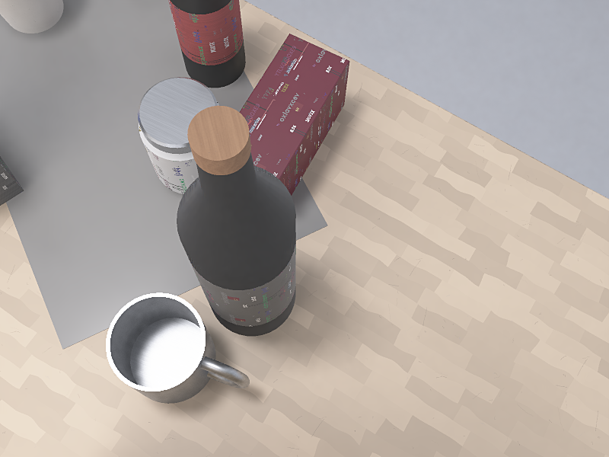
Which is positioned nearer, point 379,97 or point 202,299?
point 202,299

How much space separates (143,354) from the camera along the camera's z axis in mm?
609

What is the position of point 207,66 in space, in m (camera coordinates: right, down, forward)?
(-0.090, -0.150, 0.668)

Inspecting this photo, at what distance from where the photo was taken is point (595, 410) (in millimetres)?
602

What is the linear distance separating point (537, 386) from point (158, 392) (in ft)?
1.031

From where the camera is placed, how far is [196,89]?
0.590m

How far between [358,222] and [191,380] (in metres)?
0.212

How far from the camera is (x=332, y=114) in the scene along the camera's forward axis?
2.180 ft

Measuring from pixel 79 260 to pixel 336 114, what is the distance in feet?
0.896

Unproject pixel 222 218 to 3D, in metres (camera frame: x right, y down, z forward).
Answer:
(-0.047, -0.006, 0.408)

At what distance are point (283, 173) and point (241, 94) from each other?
14.8 cm

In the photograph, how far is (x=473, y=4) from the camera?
152.0cm

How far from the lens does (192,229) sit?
1.418 feet

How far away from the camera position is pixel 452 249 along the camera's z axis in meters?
0.649

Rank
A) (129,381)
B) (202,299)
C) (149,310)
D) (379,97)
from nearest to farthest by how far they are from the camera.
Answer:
(129,381) < (149,310) < (202,299) < (379,97)

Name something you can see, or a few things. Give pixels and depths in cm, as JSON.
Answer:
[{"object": "bottle", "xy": [237, 227], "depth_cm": 41.4}, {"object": "jar", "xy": [170, 128], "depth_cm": 57.7}]

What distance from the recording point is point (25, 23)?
0.703 m

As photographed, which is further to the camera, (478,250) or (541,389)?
(478,250)
